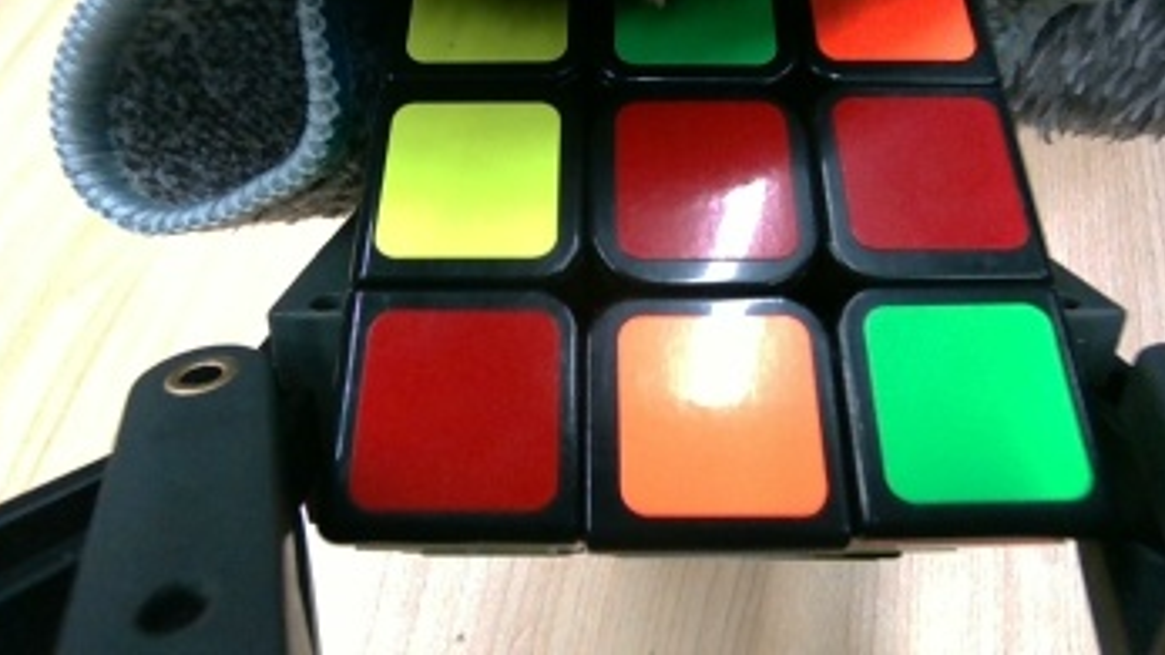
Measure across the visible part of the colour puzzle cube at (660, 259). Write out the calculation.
Actual size ~ 7.1 cm
Endpoints: (355, 278), (1039, 236)
Apparent size = sqrt((1039 - 355)**2 + (278 - 236)**2) = 685 px
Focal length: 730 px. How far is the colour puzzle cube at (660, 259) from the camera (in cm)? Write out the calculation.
Distance from the camera = focal length * actual size / apparent size = 730 * 7.1 / 685 = 7.6 cm
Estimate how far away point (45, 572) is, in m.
0.064
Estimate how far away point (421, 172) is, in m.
0.080
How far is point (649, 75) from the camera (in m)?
0.083
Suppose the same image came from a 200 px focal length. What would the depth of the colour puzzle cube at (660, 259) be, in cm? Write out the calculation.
Distance from the camera = focal length * actual size / apparent size = 200 * 7.1 / 685 = 2.1 cm
